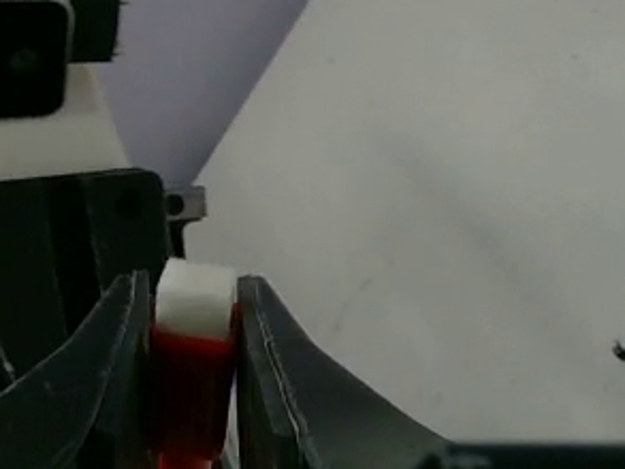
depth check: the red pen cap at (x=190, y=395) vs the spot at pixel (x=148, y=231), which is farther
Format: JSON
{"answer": "spot at pixel (x=148, y=231)"}
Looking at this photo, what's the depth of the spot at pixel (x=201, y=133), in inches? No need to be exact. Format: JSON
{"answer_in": 30}
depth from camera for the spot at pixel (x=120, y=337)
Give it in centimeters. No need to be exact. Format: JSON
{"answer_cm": 10}
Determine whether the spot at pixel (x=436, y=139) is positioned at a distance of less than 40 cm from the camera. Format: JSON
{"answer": false}
